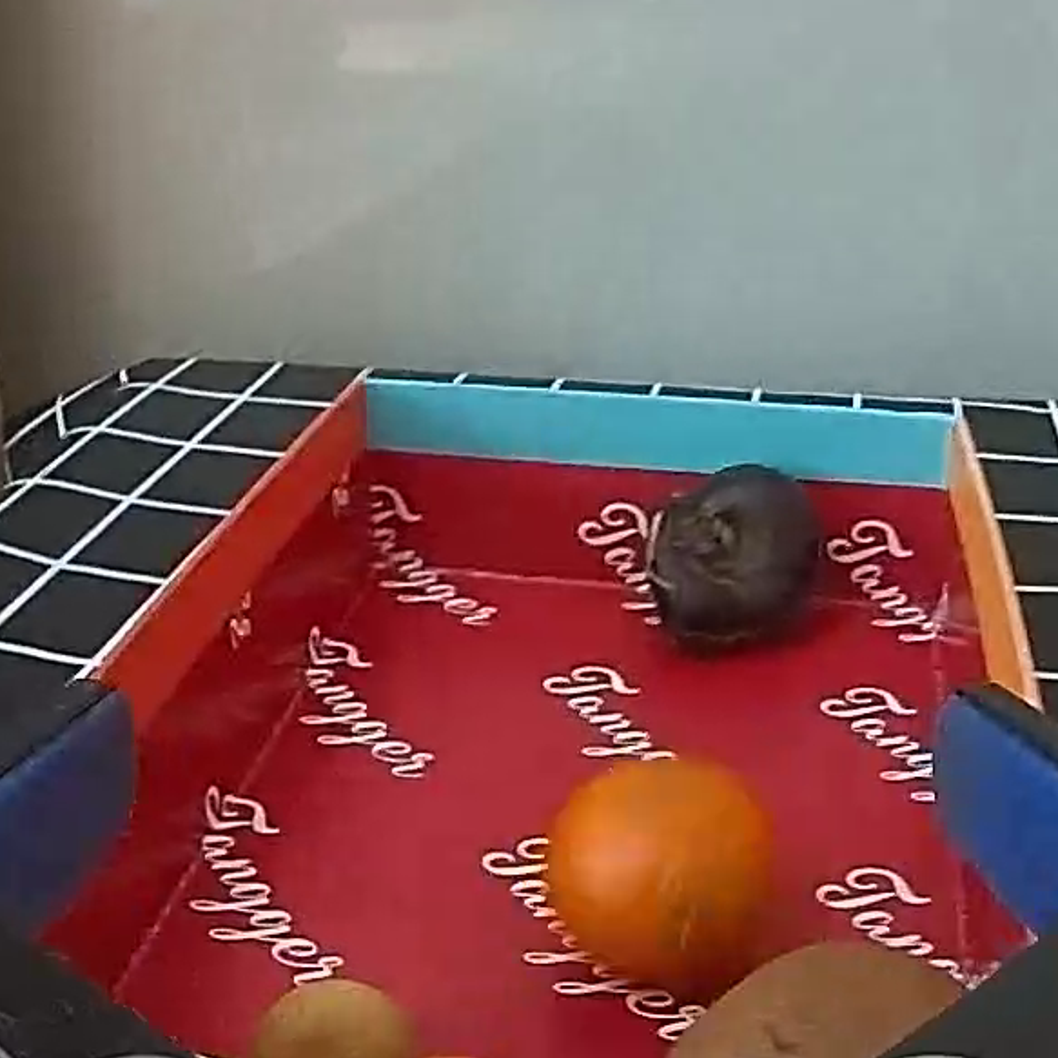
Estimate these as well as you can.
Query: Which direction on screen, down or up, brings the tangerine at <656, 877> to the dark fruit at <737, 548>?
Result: Up.
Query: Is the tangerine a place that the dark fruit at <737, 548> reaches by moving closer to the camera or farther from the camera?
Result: Closer.
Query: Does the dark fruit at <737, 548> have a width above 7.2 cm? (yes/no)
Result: No.
